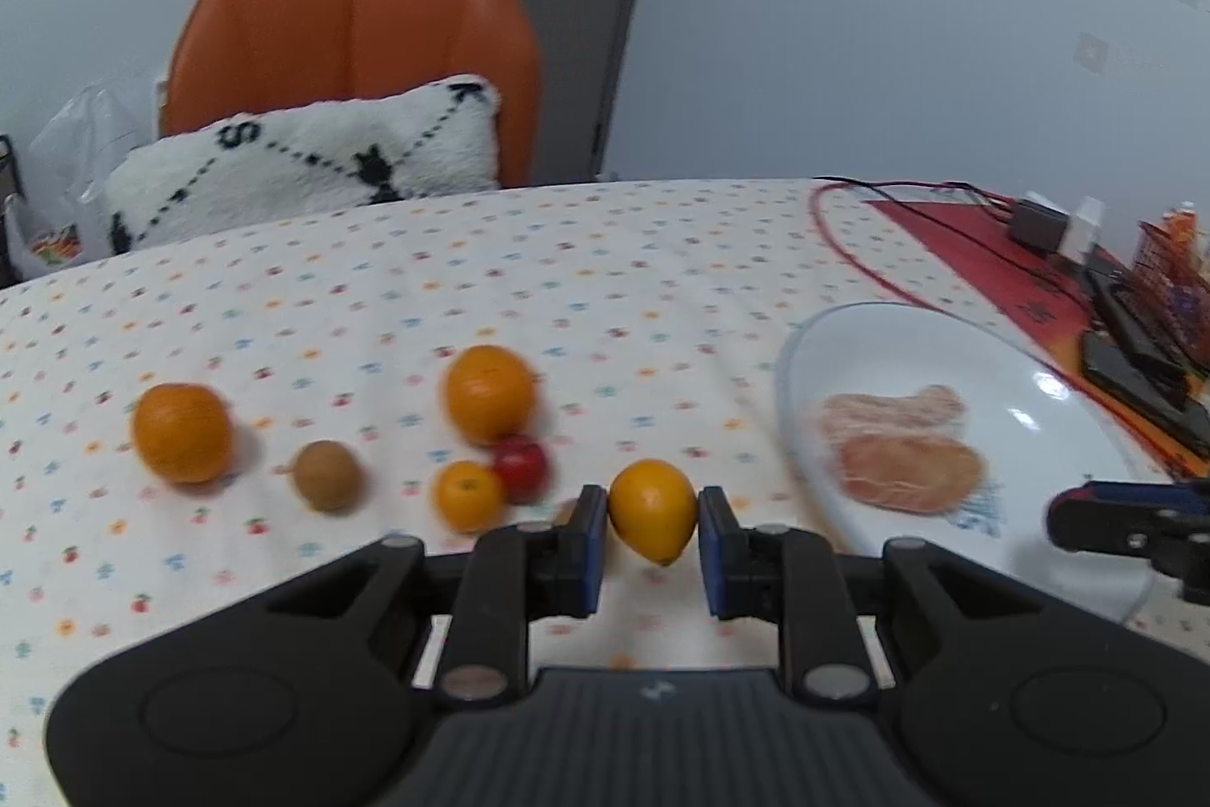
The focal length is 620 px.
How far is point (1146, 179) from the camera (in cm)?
65.4
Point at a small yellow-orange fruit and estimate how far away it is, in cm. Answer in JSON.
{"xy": [653, 511], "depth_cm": 14.3}
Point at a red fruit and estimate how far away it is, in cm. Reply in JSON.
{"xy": [522, 465], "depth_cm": 21.7}
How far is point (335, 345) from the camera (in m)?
0.267
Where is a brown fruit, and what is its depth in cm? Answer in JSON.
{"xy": [328, 473], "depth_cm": 19.2}
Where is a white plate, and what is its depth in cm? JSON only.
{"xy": [1064, 448], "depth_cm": 28.6}
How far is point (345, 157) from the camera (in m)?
0.600
